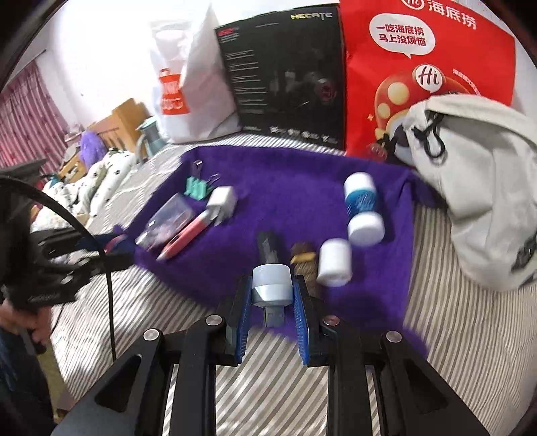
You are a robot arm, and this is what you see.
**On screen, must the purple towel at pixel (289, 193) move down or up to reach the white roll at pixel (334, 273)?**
Down.

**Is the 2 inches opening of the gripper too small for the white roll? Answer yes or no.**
No.

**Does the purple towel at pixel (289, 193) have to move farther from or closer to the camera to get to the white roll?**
Closer.

